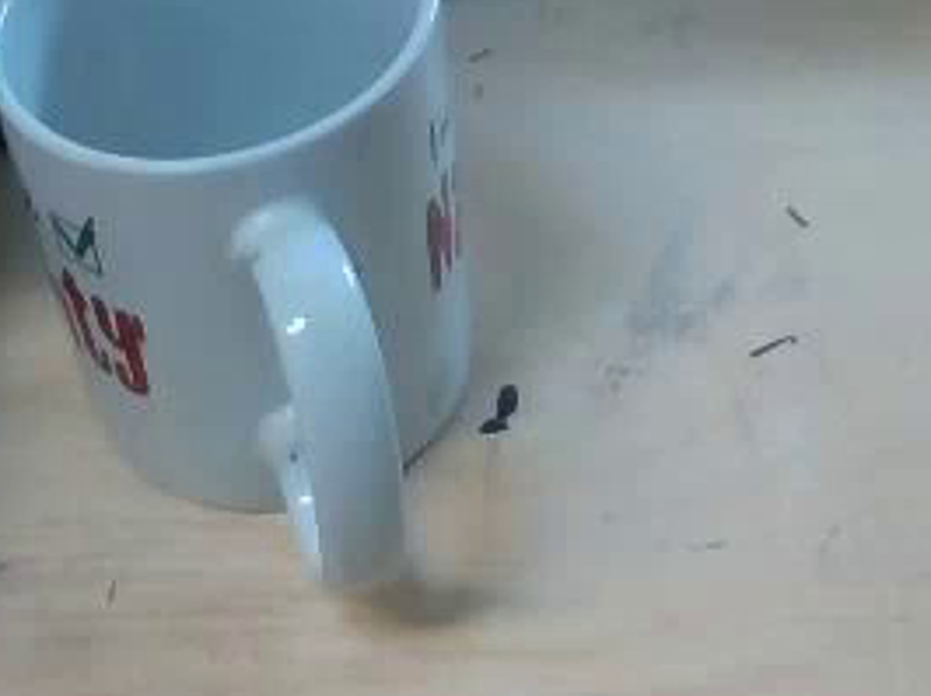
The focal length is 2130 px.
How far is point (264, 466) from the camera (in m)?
0.413
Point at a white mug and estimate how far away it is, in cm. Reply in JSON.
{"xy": [232, 180], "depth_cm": 35.0}
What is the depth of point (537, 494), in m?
0.416
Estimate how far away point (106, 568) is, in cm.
42.2
